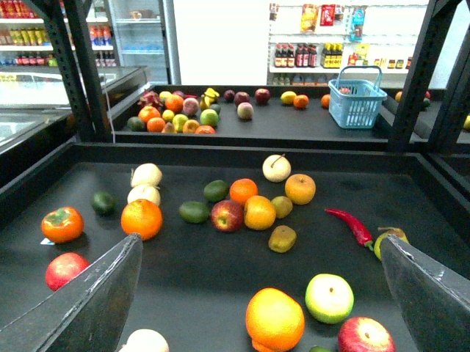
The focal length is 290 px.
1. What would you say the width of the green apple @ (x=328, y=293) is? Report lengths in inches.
3.2 in
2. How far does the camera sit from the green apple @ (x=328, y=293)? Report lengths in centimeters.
50.7 cm
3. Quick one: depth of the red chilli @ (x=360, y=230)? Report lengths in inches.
27.7 in
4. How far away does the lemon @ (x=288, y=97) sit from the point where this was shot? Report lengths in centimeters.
175.7 cm
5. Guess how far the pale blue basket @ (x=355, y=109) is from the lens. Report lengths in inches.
53.7 in
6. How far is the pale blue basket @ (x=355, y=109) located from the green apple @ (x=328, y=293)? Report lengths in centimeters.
108.3 cm
